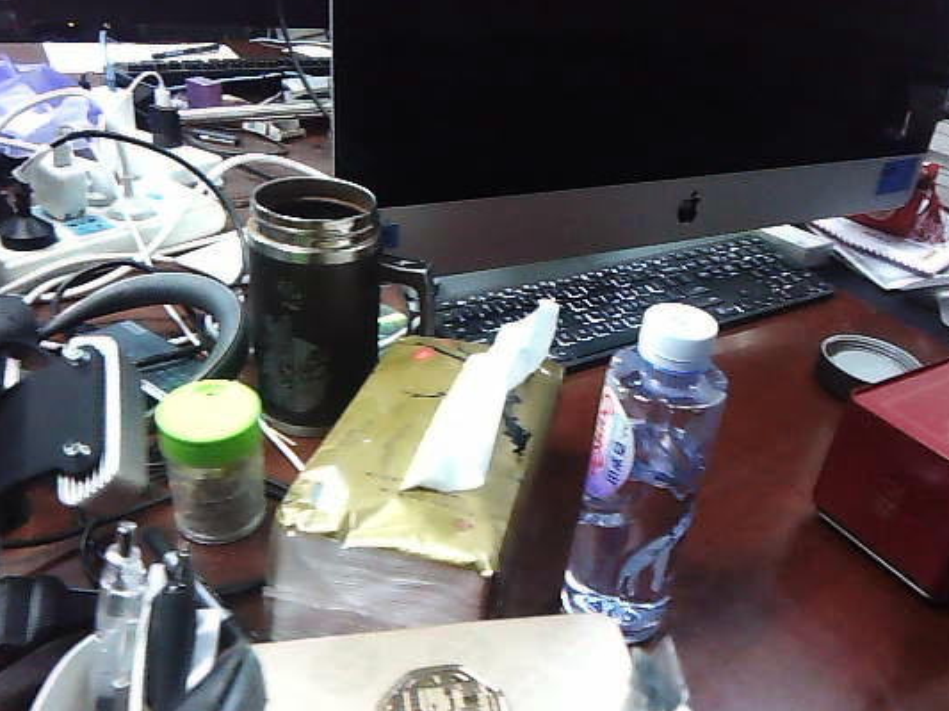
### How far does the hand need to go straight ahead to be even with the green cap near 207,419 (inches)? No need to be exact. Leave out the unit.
11

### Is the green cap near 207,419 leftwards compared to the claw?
Yes

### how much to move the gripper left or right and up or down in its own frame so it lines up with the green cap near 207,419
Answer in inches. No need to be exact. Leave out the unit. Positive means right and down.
(-6, 7)

